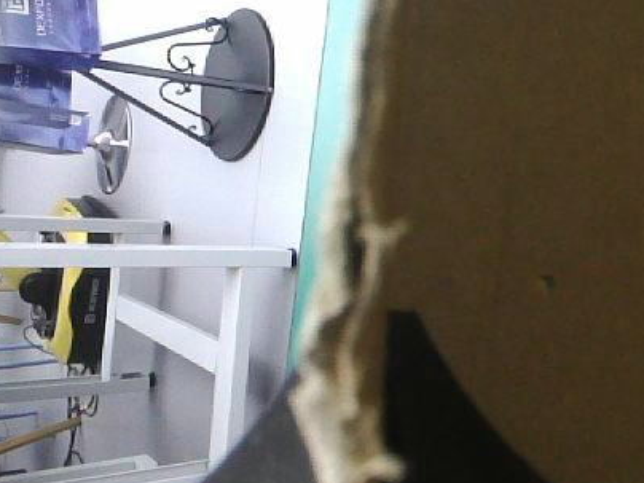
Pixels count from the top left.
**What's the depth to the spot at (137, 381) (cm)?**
305.1

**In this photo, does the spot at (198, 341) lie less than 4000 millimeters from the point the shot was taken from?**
Yes

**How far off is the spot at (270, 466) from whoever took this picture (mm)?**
81

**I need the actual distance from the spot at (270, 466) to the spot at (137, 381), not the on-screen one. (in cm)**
308.5

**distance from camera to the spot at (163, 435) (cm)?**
290.9

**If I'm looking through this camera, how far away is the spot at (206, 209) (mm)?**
2587

